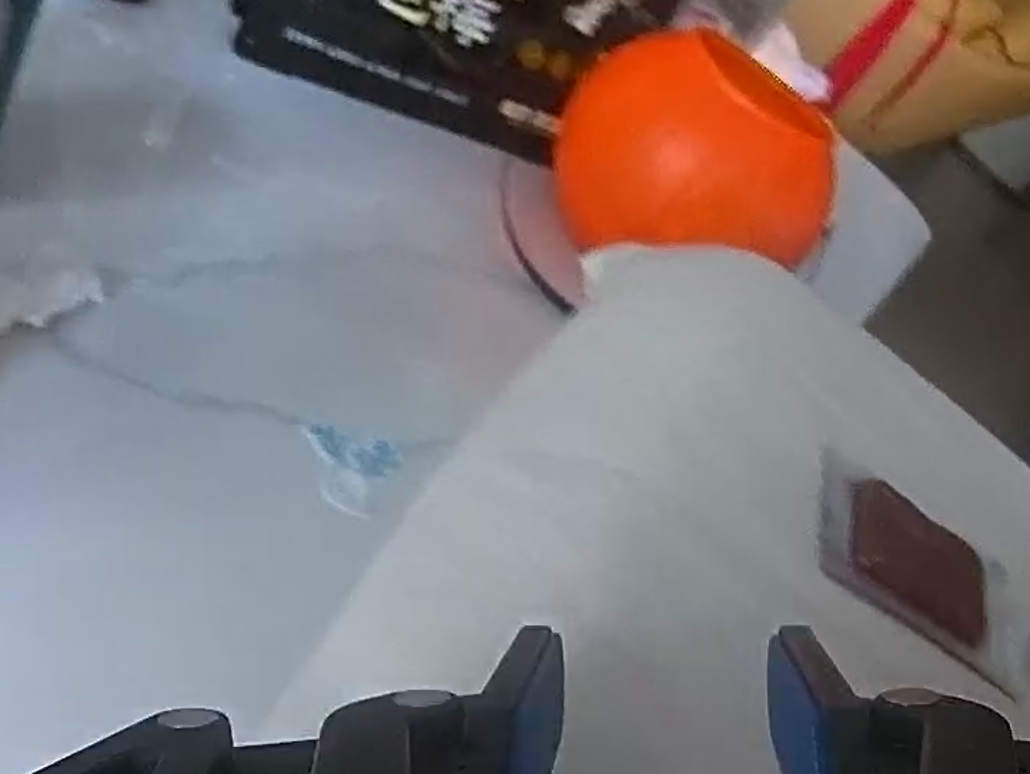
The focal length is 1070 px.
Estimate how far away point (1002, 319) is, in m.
2.542
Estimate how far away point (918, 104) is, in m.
1.713
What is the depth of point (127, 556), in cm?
27.2
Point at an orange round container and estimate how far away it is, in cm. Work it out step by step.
Location: (684, 143)
Edge pixels: (560, 132), (831, 155)
Size in the image = √((831 - 560)² + (155 - 132)²) = 272 px
Physical size ≈ 13.7 cm
Depth = focal length × physical size / size in the image = 1070 × 13.7 / 272 = 53.9 cm
